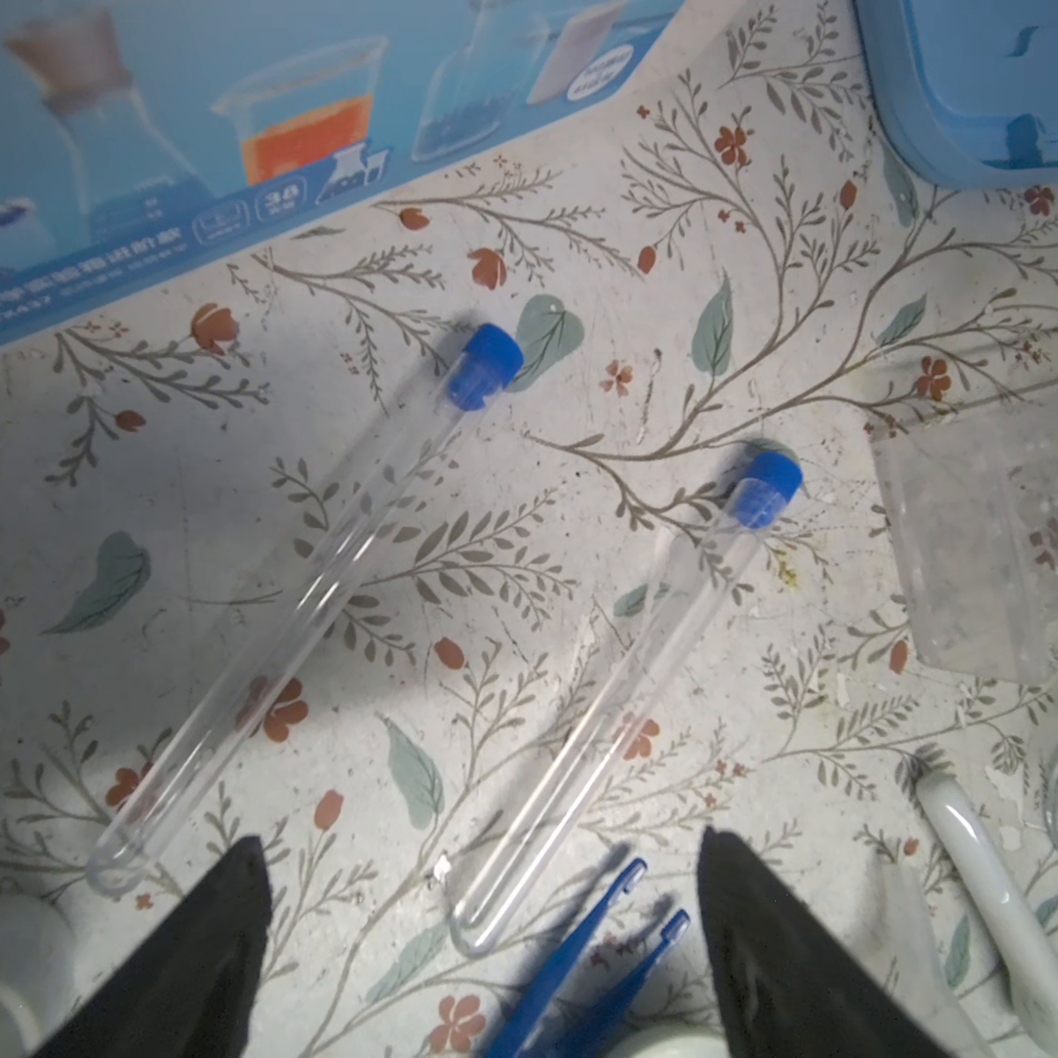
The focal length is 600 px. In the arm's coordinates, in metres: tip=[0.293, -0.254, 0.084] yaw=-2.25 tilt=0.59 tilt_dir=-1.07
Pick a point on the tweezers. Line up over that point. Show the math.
Tweezers: pixel (558, 967)
Going straight down, the gripper lands at: (413, 750)
Offset right in the image ≈ 0.040 m
Offset up in the image ≈ -0.056 m
Image right, in the arm's axes = (cos(yaw), sin(yaw)) = (cos(-2.25), sin(-2.25)) = (-0.628, -0.778)
Image up, in the arm's axes = (-sin(yaw), cos(yaw)) = (0.778, -0.628)
Move = offset right · image right + offset up · image up = 0.040 · (-0.628, -0.778) + (-0.056) · (0.778, -0.628) = (-0.069, 0.004) m
New position = tip + move = (0.293, -0.254) + (-0.069, 0.004) = (0.224, -0.250) m
Length of the move = √((-0.069)² + 0.004²) = 0.069 m
Lined up before moving (within 0.02 m)? 0.069 ≥ 0.02, so no
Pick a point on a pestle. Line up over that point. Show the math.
Pestle: pixel (984, 871)
Going straight down, the gripper lands at: (413, 750)
Offset right in the image ≈ 0.187 m
Offset up in the image ≈ -0.047 m
Image right, in the arm's axes = (cos(yaw), sin(yaw)) = (cos(-2.25), sin(-2.25)) = (-0.628, -0.778)
Image up, in the arm's axes = (-sin(yaw), cos(yaw)) = (0.778, -0.628)
Move = offset right · image right + offset up · image up = 0.187 · (-0.628, -0.778) + (-0.047) · (0.778, -0.628) = (-0.154, -0.116) m
New position = tip + move = (0.293, -0.254) + (-0.154, -0.116) = (0.139, -0.370) m
Length of the move = √((-0.154)² + (-0.116)²) = 0.193 m
Lined up before moving (within 0.02 m)? 0.193 ≥ 0.02, so no
